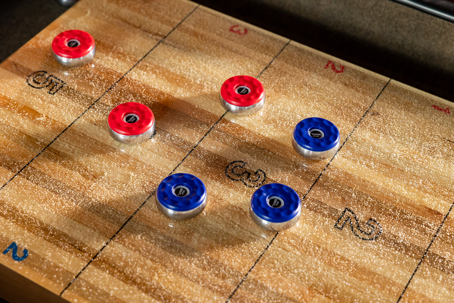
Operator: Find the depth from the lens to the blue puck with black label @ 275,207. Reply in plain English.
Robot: The camera sees the blue puck with black label @ 275,207 at a depth of 0.774 metres.
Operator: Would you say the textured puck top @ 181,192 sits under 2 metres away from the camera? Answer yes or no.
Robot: yes
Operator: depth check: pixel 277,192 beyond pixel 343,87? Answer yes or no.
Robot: no
